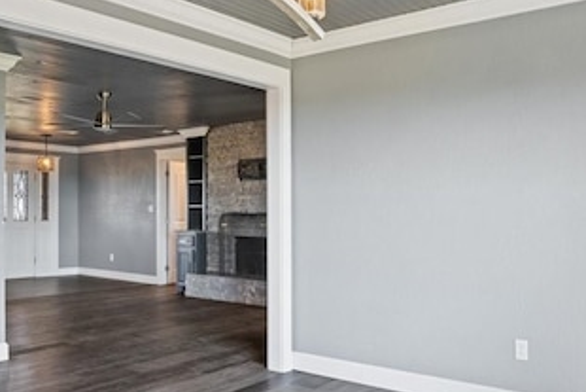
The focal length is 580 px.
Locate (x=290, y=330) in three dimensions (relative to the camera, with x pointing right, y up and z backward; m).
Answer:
(-0.03, -1.09, -4.65)

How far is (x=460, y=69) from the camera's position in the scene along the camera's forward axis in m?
3.94

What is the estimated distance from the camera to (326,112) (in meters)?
4.56

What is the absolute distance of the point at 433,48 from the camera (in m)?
4.05

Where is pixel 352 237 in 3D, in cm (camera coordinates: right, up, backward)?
(44, -32, -438)

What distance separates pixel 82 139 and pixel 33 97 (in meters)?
3.87

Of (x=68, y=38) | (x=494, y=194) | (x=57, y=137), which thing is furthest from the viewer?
(x=57, y=137)

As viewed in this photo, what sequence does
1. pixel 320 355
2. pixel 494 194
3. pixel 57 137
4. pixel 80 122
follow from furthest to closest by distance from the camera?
pixel 57 137, pixel 80 122, pixel 320 355, pixel 494 194

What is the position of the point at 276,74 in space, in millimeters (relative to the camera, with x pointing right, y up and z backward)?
(-133, 934, -4610)

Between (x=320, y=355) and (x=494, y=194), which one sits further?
(x=320, y=355)

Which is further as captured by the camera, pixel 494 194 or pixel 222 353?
pixel 222 353

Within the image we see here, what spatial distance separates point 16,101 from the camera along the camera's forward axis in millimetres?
6837

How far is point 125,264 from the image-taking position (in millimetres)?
10649

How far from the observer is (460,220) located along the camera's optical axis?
3879mm

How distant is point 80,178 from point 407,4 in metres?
9.13

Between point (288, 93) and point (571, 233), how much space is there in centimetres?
233

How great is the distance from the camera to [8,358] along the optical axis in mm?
4902

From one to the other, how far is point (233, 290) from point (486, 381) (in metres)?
5.04

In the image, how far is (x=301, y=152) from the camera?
4688mm

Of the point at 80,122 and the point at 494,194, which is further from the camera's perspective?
the point at 80,122

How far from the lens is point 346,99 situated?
445 centimetres

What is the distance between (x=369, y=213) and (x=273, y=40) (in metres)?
1.51

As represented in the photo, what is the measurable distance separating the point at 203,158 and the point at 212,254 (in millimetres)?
1553
